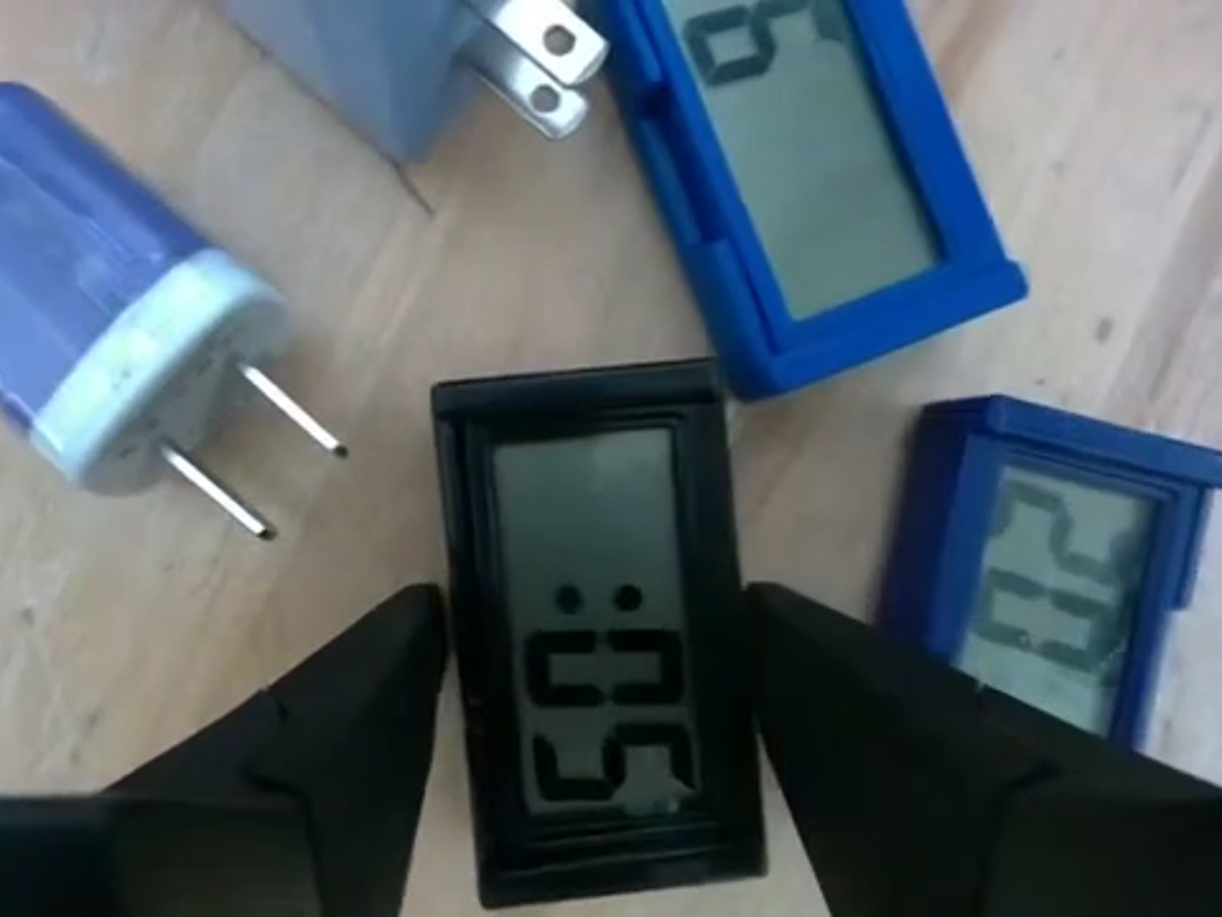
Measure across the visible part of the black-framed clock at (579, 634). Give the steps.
True size ≈ 3.2 cm
Edges: (458, 646), (734, 619)
Apparent size = √((734 − 458)² + (646 − 619)²) = 277 px
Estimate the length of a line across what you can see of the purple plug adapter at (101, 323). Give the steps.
True size ≈ 2.5 cm
Edges: (17, 424), (186, 224)
Apparent size = √((186 − 17)² + (424 − 224)²) = 262 px
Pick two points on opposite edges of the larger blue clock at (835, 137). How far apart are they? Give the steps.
True size ≈ 3.8 cm
Edges: (659, 208), (943, 95)
Apparent size = √((943 − 659)² + (208 − 95)²) = 306 px
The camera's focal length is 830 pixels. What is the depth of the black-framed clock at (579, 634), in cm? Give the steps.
Depth = focal length × true size ÷ apparent size = 830 × 3.2 ÷ 277 = 9.6 cm
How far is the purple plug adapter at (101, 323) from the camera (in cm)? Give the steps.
Depth = focal length × true size ÷ apparent size = 830 × 2.5 ÷ 262 = 7.9 cm
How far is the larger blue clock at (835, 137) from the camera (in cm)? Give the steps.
Depth = focal length × true size ÷ apparent size = 830 × 3.8 ÷ 306 = 10.3 cm
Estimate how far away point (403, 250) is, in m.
0.11
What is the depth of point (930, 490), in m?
0.11
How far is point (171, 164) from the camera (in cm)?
11.0
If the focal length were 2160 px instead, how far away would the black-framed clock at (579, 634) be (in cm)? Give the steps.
Depth = focal length × true size ÷ apparent size = 2160 × 3.2 ÷ 277 = 25.0 cm
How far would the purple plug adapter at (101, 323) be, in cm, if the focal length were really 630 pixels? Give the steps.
Depth = focal length × true size ÷ apparent size = 630 × 2.5 ÷ 262 = 6.0 cm
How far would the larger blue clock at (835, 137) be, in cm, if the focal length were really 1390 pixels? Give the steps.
Depth = focal length × true size ÷ apparent size = 1390 × 3.8 ÷ 306 = 17.3 cm
